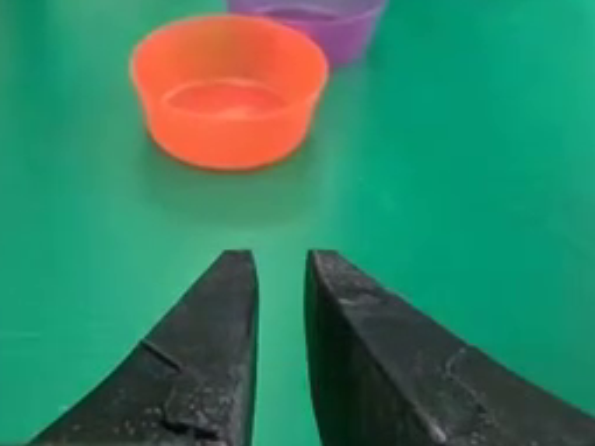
Depth estimate for point 96,267, please. Measure in centimeters. -> 39.6cm
What's the camera's distance to point 561,342 (centimeters)? -> 37.6cm
Find the depth of point 78,73. Measure in centimeters. -> 54.7cm
